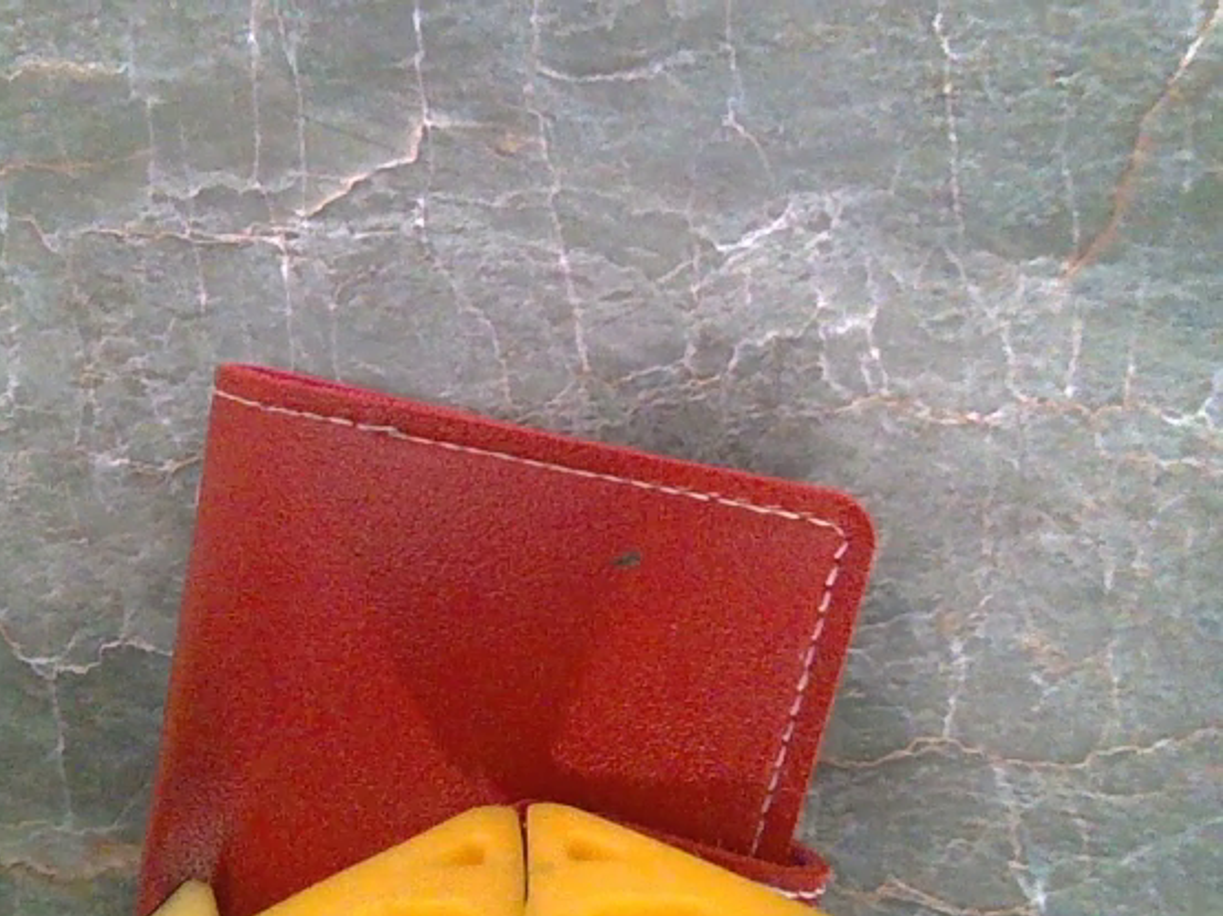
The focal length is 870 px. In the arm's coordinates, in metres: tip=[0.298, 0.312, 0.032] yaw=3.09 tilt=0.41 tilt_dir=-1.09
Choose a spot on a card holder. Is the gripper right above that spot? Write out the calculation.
Card holder: pixel (497, 641)
Going straight down, the gripper lands at: (560, 779)
Error right in the image ≈ -0.004 m
Error up in the image ≈ 0.022 m
Image right, in the arm's axes = (cos(yaw), sin(yaw)) = (cos(3.09), sin(3.09)) = (-0.999, 0.052)
Image up, in the arm's axes = (-sin(yaw), cos(yaw)) = (-0.052, -0.999)
Move = error right * image right + error up * image up = -0.004 * (-0.999, 0.052) + 0.022 * (-0.052, -0.999) = (0.003, -0.022) m
New position = tip + move = (0.298, 0.312) + (0.003, -0.022) = (0.301, 0.290) m
Length of the move = sqrt(0.003^2 + (-0.022)^2) = 0.022 m
Lined up (within 0.02 m)? 0.022 >= 0.02, so no
